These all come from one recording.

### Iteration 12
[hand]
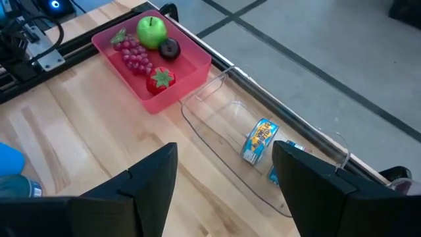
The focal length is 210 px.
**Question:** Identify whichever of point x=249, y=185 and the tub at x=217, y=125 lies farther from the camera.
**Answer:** The tub at x=217, y=125

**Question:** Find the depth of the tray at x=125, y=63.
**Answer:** Roughly 0.53 metres

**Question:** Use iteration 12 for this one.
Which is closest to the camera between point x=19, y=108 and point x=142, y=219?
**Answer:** Point x=142, y=219


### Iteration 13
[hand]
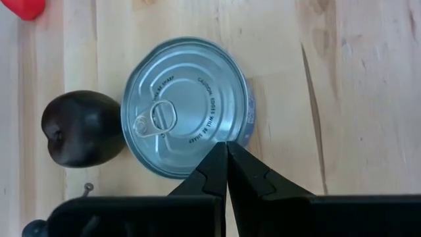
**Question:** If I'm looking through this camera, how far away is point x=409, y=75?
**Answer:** Roughly 0.11 metres

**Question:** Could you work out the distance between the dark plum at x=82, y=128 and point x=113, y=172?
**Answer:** Roughly 0.06 metres

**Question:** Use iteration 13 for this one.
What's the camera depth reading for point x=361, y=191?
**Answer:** Roughly 0.12 metres

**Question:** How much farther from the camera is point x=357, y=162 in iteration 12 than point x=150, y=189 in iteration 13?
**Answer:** 0.25 metres

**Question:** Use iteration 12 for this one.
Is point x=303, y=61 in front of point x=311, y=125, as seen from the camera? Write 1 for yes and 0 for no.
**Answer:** 0

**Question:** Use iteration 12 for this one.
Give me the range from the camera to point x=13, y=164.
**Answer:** Roughly 0.40 metres

